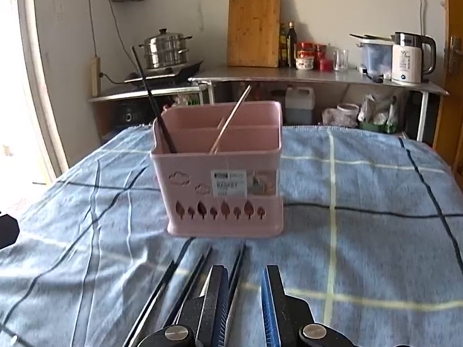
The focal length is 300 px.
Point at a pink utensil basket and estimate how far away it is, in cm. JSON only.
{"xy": [224, 193], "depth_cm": 33.5}
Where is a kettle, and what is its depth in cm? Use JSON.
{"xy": [408, 70], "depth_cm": 103.0}
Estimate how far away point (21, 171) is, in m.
2.355
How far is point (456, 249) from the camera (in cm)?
29.1
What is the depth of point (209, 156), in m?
0.310
